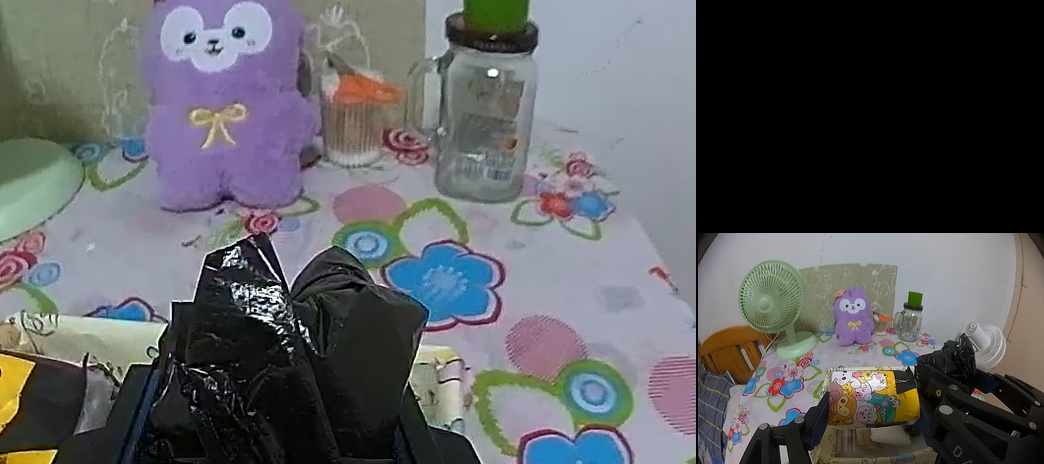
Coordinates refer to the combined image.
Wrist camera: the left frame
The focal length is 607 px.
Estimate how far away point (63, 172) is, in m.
0.526
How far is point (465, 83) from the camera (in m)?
0.410
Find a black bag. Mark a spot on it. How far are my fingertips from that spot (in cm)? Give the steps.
Where the fingertips would meet: pixel (270, 396), depth: about 12.9 cm
Black bag: pixel (276, 441), depth: about 8.5 cm
Ahead = object depth - fingertip depth = 8.5 - 12.9 = -4.4 cm
Right of the fingertips: about 0.0 cm
Down from the fingertips: about -0.5 cm
Distance = sqrt(ahead^2 + right^2 + down^2) = sqrt((-4.4)^2 + 0.0^2 + (-0.5)^2) = 4.4 cm
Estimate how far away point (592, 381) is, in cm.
30.2
